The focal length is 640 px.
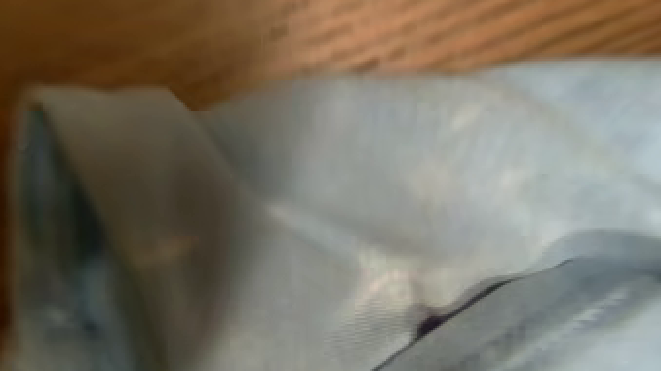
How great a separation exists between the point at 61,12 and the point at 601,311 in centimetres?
12.5

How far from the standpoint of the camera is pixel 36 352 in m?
0.135

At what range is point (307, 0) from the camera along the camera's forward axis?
0.445ft

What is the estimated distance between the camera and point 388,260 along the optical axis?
13.0 centimetres

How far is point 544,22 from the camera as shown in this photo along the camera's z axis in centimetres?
14.4

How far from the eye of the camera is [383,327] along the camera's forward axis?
13.4 centimetres

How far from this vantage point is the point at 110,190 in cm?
12.0

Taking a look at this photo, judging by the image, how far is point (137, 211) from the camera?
0.392 ft

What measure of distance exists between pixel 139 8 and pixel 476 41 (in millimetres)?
72

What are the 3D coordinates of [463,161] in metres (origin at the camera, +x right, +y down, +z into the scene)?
(0.026, -0.005, 0.127)

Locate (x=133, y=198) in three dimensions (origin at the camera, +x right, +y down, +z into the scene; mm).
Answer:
(-38, 2, 120)

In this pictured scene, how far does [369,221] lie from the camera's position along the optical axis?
0.126 meters

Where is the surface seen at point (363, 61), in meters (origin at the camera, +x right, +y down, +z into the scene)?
(0.007, -0.027, 0.139)

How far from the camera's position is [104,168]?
0.394ft

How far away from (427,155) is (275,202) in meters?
0.031

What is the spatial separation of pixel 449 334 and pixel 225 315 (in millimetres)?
48

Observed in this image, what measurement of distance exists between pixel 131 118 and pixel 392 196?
2.09 inches

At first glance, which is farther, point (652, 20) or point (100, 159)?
point (652, 20)

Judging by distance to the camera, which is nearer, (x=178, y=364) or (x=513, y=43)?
(x=178, y=364)
